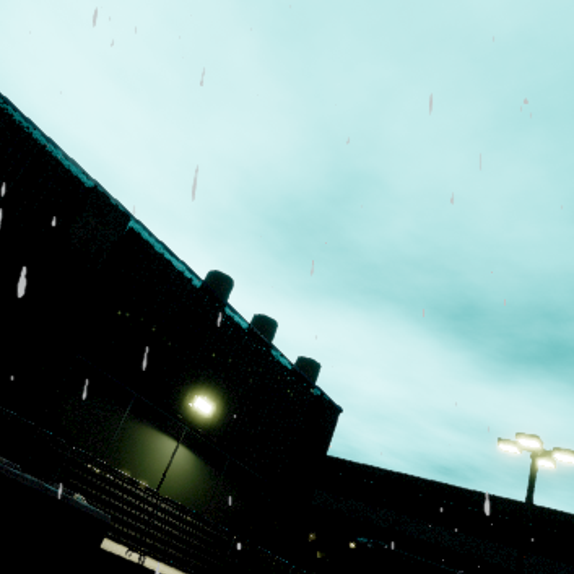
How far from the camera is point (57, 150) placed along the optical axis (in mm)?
8104

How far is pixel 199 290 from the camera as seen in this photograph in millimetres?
10809

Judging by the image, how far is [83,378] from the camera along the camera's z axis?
28.7ft

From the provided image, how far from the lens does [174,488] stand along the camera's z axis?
10260 mm

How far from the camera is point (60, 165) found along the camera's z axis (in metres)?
8.40

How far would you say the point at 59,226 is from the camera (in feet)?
27.4

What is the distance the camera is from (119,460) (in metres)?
9.26

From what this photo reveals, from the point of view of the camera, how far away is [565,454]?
65.9ft

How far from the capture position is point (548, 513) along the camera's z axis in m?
29.9
